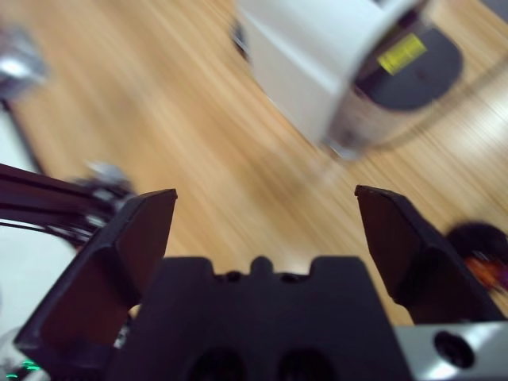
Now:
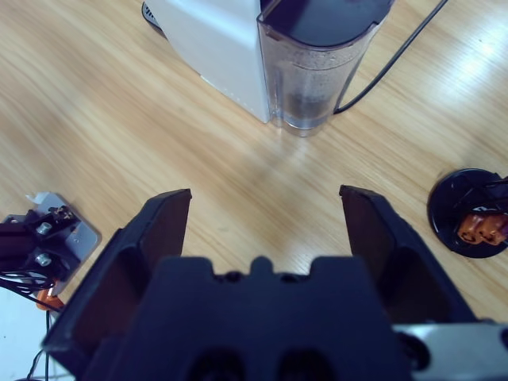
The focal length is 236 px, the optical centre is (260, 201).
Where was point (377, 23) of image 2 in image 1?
[436, 98]
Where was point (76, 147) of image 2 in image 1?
[144, 130]
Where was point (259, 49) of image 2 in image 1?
[337, 97]
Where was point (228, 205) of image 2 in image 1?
[266, 209]
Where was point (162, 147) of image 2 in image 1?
[219, 147]
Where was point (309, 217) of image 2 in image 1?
[334, 234]
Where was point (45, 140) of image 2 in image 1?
[117, 118]
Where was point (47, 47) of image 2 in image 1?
[132, 36]
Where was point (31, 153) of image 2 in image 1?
[101, 127]
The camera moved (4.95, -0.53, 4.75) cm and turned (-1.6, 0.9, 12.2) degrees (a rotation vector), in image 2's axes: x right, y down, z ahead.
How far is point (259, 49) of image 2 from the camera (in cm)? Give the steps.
Same point in image 1: (337, 97)
Lens distortion: small
With the camera's turn undone = (337, 97) rotated by (1.6, -0.9, -12.2) degrees = (309, 76)
Parallax in x = 309 - 259 = 50 px
Pixels from centre = 309 - 260 = 49 px
Depth = (focal length · move right - pixels from centre · move ahead) / parallax = (236 · 4.95 - 49 · 4.75) / 50 = (1168.2 - 232.75) / 50 = 935.45 / 50 = 18.7 cm
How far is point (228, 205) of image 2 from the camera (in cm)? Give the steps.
Same point in image 1: (266, 209)
Lens distortion: small
With the camera's turn undone = (266, 209) rotated by (1.6, -0.9, -12.2) degrees = (263, 201)
Parallax in x = 263 - 228 = 35 px
Pixels from centre = 263 - 260 = 3 px
Depth = (focal length · move right - pixels from centre · move ahead) / parallax = (236 · 4.95 - 3 · 4.75) / 35 = (1168.2 - 14.25) / 35 = 1153.95 / 35 = 33.0 cm
